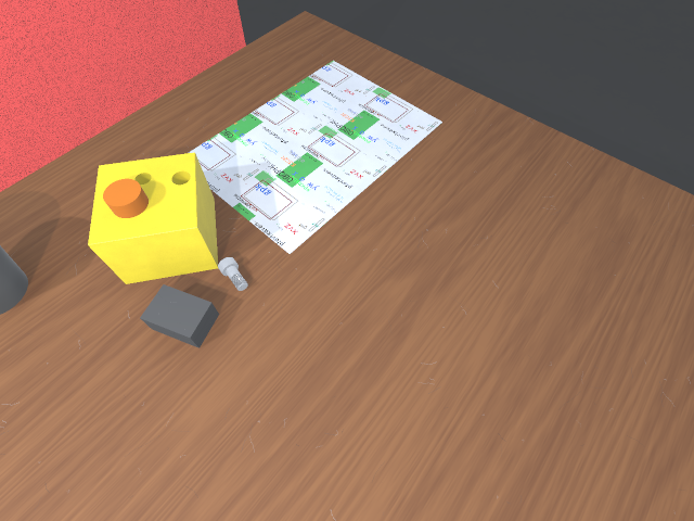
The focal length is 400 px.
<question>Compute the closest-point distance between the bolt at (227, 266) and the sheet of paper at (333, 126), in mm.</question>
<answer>48 millimeters.</answer>
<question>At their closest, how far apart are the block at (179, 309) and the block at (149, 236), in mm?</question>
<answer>25 millimeters.</answer>
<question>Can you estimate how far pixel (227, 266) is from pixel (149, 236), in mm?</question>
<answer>80 millimeters.</answer>
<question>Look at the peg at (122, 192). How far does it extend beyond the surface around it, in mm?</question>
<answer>18 millimeters.</answer>
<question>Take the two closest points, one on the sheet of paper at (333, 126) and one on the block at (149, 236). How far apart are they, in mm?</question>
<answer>7 millimeters.</answer>
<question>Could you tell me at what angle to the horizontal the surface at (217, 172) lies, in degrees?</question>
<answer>0 degrees.</answer>
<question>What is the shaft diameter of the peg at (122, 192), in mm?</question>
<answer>33 millimeters.</answer>
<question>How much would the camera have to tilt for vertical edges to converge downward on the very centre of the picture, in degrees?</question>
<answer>31 degrees.</answer>
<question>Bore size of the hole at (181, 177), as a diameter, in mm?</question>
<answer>18 millimeters.</answer>
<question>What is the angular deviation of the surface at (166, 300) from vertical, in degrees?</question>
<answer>90 degrees.</answer>
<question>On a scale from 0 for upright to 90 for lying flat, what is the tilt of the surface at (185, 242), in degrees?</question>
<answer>0 degrees.</answer>
